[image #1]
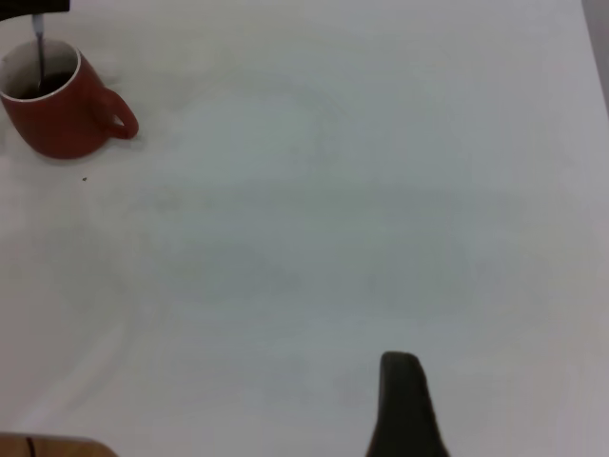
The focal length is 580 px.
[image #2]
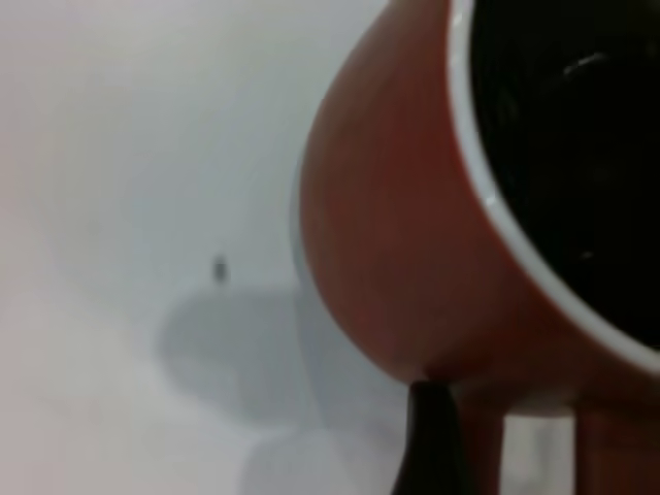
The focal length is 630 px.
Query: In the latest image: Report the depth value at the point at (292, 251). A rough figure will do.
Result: 17 cm
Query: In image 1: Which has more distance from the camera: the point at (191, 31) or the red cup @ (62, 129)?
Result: The point at (191, 31)
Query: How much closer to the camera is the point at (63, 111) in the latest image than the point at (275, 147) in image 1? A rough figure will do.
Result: 42 cm
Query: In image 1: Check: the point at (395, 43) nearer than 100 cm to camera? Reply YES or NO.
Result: YES
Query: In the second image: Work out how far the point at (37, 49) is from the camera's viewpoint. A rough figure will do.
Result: 16 cm
